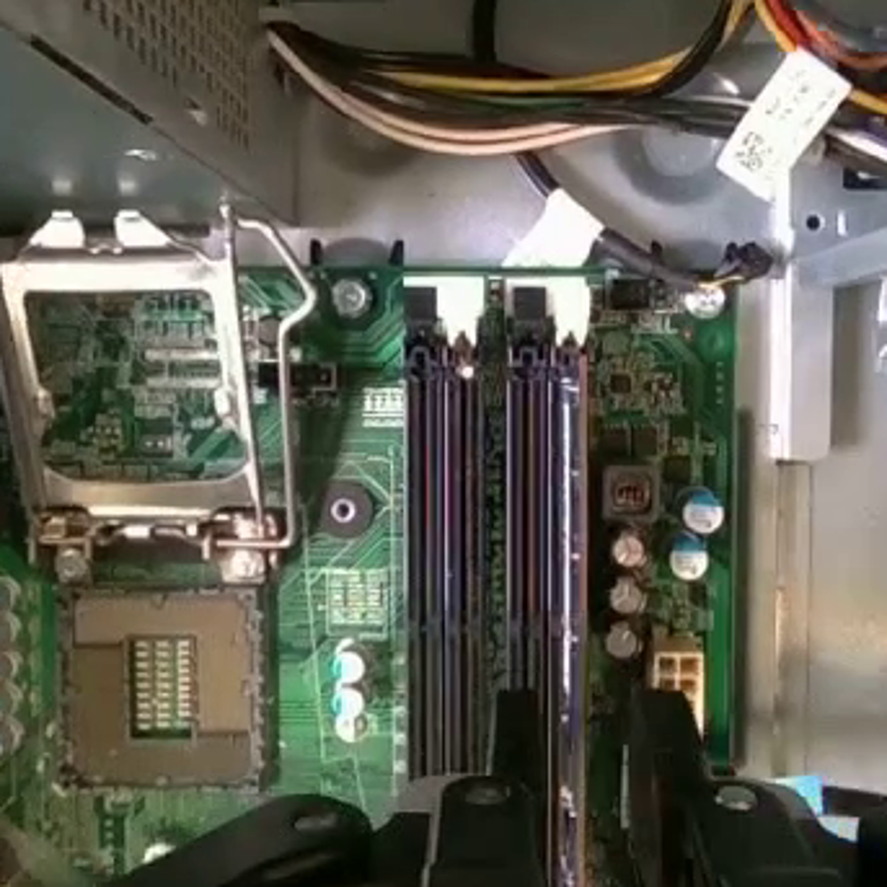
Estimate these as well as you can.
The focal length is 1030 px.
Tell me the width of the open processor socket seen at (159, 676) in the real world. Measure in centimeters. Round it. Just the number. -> 4
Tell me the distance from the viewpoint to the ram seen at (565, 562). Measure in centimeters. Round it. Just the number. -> 20
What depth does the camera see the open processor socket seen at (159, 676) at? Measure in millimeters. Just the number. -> 210
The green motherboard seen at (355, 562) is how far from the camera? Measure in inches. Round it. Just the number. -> 8
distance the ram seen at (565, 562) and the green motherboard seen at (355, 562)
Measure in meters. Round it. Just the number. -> 0.04
